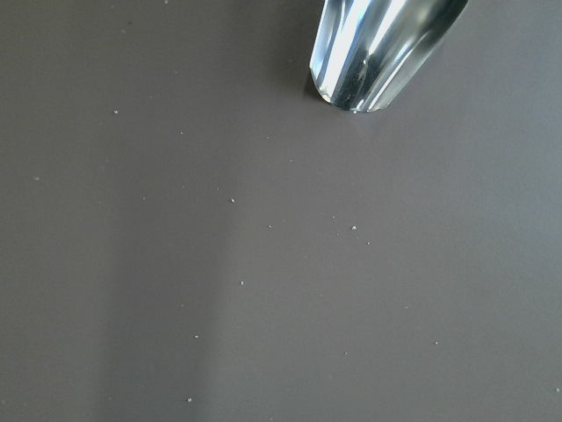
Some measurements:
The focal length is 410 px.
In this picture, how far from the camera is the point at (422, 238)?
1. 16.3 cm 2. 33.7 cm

2.

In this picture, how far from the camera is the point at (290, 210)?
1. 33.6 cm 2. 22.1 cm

1.

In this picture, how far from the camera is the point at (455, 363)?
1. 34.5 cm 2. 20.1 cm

1.

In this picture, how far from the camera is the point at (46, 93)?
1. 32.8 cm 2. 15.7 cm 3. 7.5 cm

1.

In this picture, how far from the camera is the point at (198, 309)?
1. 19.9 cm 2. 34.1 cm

2.

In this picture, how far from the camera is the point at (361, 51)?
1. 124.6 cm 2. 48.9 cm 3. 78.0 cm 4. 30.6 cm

4.

